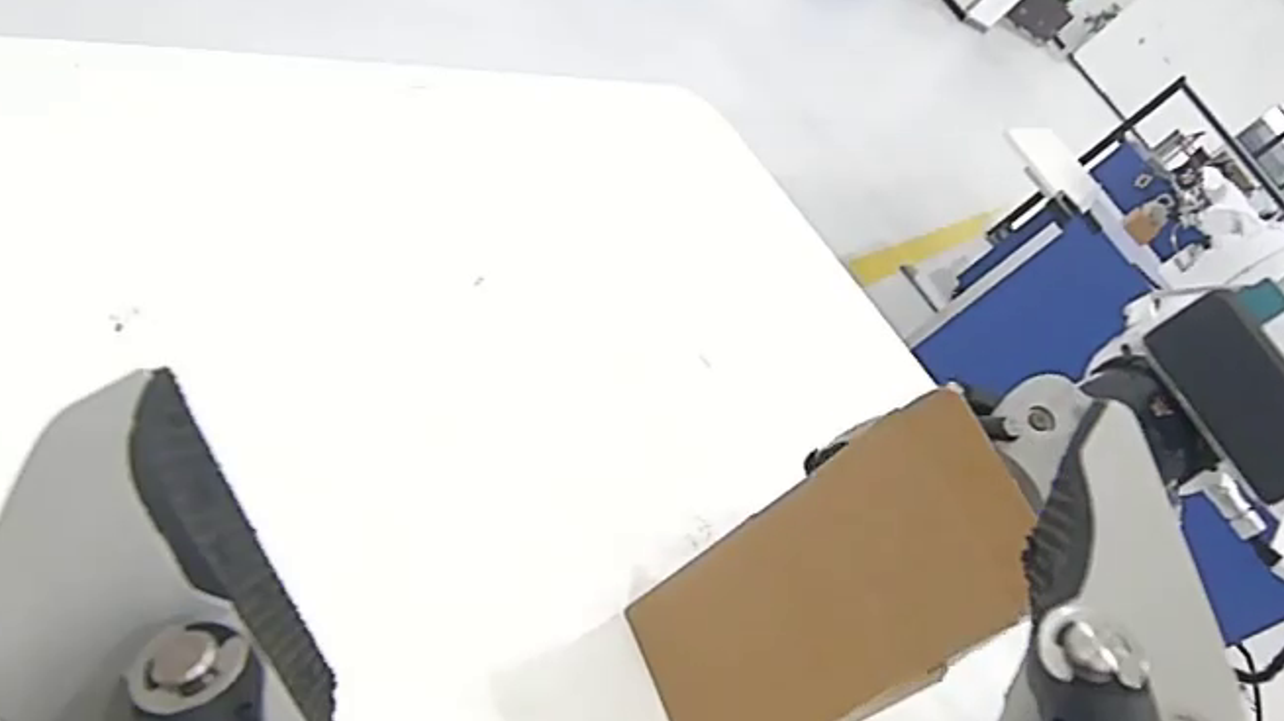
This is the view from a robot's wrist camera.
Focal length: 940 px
From this photo, how wide is the cardboard seen at (890, 559) (centimeters)? Round it. Write numbers in words.
=> Eight centimetres
Say the depth of the cardboard seen at (890, 559). In centimeters, please. Round it. Write numbers in words.
=> Thirty-three centimetres
